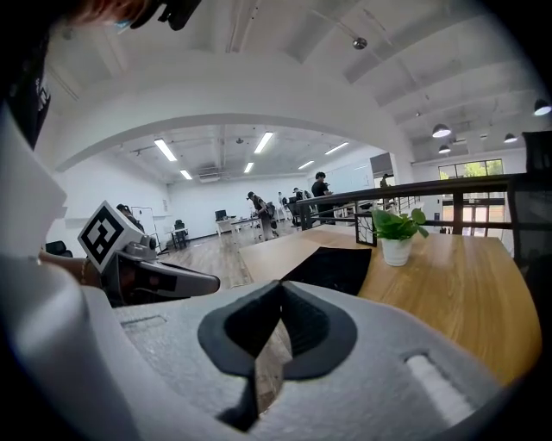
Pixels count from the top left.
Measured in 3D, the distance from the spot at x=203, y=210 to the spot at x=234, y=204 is 1.4 m.
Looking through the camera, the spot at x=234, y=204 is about 5.9 m away.
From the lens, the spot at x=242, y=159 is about 5.4 m away.
